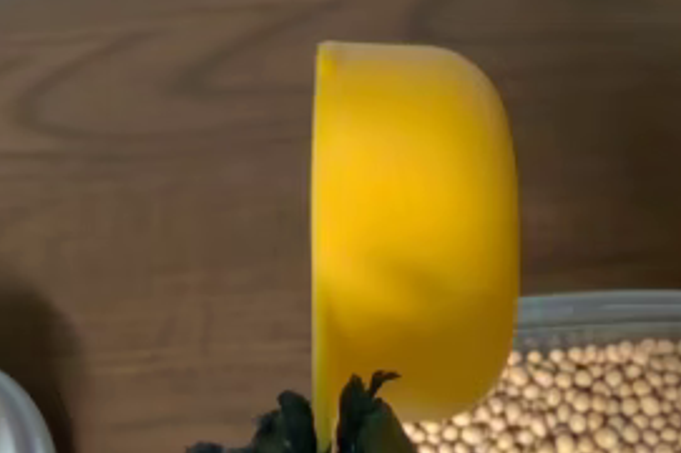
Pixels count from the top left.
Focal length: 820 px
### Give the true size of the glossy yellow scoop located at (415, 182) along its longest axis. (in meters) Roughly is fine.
0.05

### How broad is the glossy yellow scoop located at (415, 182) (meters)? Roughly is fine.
0.03

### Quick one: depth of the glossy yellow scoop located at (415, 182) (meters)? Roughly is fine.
0.11

